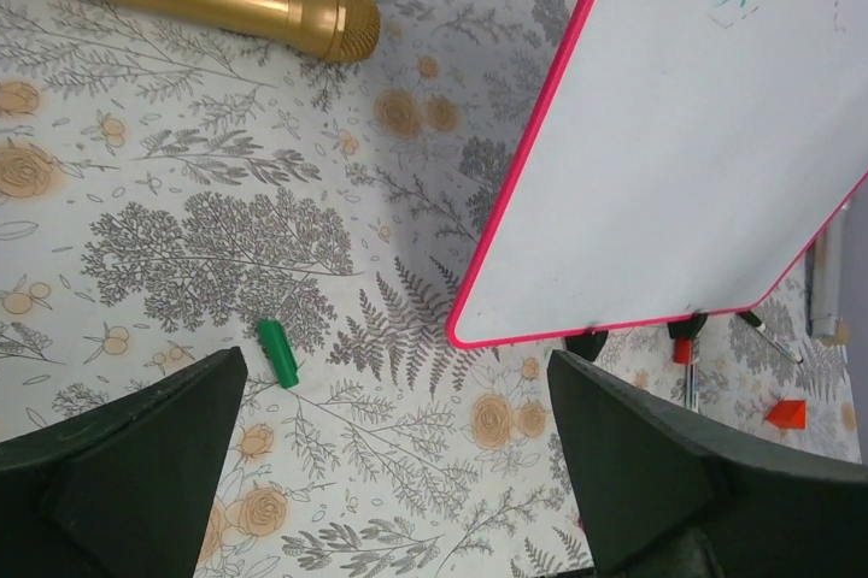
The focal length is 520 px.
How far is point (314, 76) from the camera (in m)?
0.354
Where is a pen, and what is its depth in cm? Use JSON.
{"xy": [758, 325], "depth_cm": 59.3}
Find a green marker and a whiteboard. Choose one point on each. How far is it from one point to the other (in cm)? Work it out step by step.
Green marker: pixel (269, 328), depth: about 30.3 cm
Whiteboard: pixel (720, 117), depth: about 32.4 cm
Difference in the image plane: about 30.8 cm
Depth difference = 32.4 - 30.3 = 2.1 cm
Total distance = sqrt(difference in the image plane^2 + depth difference^2) = sqrt(30.8^2 + 2.1^2) = 30.9 cm
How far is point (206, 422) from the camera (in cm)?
12.0
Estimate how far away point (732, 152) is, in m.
0.355
